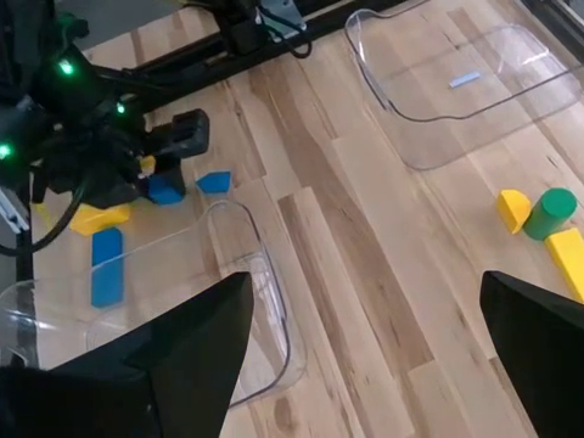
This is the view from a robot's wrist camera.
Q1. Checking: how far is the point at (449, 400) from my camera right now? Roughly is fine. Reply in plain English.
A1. I'd estimate 35 cm.

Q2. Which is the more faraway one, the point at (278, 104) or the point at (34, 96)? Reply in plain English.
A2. The more distant is the point at (278, 104).

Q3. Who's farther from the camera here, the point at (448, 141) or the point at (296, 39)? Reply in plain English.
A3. The more distant is the point at (296, 39).

